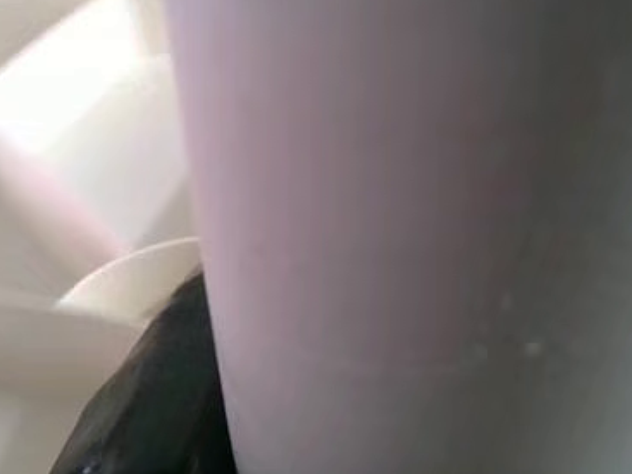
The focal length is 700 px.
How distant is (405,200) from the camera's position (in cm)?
4.8

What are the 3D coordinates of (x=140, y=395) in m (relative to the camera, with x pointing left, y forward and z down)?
(0.015, 0.061, 0.013)

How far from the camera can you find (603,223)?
0.05 metres

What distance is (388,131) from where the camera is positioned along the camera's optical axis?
4.6 cm

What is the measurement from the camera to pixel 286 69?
0.05 metres

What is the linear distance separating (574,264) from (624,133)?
0.01m

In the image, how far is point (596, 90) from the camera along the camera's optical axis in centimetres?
4.2

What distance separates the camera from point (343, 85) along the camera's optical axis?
0.05 meters

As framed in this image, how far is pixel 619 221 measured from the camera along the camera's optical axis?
4.7cm

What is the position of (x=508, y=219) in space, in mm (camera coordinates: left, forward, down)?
(-13, 47, -1)

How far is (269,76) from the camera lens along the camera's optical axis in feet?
0.16

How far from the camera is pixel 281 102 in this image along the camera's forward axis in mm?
49

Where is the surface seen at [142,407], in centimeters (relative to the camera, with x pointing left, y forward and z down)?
(1.4, 6.0, 1.4)
